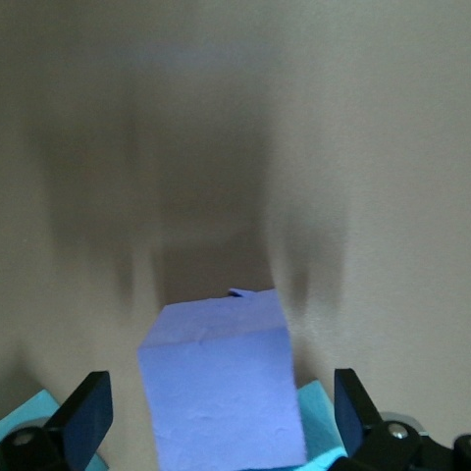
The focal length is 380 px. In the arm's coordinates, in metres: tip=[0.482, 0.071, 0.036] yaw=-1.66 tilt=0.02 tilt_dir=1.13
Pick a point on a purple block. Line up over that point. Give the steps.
Purple block: at (214, 357)
Spot straight below the gripper: (223, 375)
Offset right in the picture ≈ -0.003 m
Offset up in the picture ≈ 0.014 m
Picture right, in the arm's axes = (cos(yaw), sin(yaw)) = (cos(-1.66), sin(-1.66)) = (-0.089, -0.996)
Picture up, in the arm's axes = (-sin(yaw), cos(yaw)) = (0.996, -0.089)
Move = offset right × picture right + offset up × picture up = -0.003 × (-0.089, -0.996) + 0.014 × (0.996, -0.089) = (0.014, 0.002) m
Goal = tip + move = (0.482, 0.071) + (0.014, 0.002) = (0.496, 0.073) m
Distance to move = √(0.014² + 0.002²) = 0.014 m
Lined up to begin with (within 0.02 m)? 0.014 < 0.02, so yes
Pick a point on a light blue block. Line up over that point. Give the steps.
Light blue block: at (42, 404)
Spot straight below the gripper: (223, 375)
Offset right in the picture ≈ -0.100 m
Offset up in the picture ≈ -0.032 m
Picture right, in the arm's axes = (cos(yaw), sin(yaw)) = (cos(-1.66), sin(-1.66)) = (-0.089, -0.996)
Picture up, in the arm's axes = (-sin(yaw), cos(yaw)) = (0.996, -0.089)
Move = offset right × picture right + offset up × picture up = -0.100 × (-0.089, -0.996) + (-0.032) × (0.996, -0.089) = (-0.023, 0.102) m
Goal = tip + move = (0.482, 0.071) + (-0.023, 0.102) = (0.459, 0.173) m
Distance to move = √((-0.023)² + 0.102²) = 0.105 m
Lined up to begin with (within 0.02 m)? 0.105 ≥ 0.02, so no
